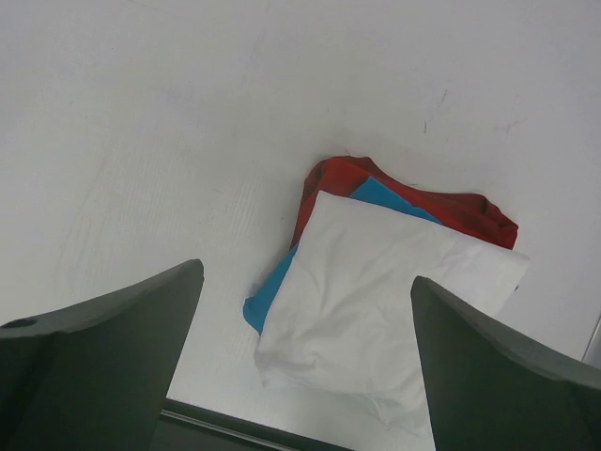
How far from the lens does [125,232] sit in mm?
430

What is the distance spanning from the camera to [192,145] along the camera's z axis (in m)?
0.42

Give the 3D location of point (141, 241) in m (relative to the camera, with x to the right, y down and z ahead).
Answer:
(-0.189, 0.012, 0.431)

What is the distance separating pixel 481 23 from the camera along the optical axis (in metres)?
0.42

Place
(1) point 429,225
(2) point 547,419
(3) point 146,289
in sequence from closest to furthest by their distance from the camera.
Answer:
1. (2) point 547,419
2. (3) point 146,289
3. (1) point 429,225

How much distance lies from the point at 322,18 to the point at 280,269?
0.29 metres

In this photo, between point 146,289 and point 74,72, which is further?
point 74,72

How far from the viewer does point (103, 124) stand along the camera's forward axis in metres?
0.42

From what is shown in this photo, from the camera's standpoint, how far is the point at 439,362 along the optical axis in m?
0.12

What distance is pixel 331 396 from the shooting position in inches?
18.07

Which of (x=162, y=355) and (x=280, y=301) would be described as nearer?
(x=162, y=355)

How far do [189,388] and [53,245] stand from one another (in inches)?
9.30

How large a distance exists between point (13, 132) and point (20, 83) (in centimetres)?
5.6

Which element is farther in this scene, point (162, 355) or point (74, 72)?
point (74, 72)

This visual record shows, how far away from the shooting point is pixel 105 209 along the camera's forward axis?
42.6 centimetres

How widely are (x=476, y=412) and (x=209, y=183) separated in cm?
38.3

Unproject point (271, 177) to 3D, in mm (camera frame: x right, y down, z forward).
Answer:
(-35, -63, 431)

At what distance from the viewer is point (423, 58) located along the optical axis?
425mm

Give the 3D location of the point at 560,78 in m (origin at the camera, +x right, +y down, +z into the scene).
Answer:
(0.309, -0.182, 0.433)

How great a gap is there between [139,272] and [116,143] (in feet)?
0.50

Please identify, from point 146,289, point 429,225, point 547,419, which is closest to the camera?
point 547,419

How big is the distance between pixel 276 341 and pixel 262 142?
0.743 ft

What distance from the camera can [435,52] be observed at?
42.5 cm
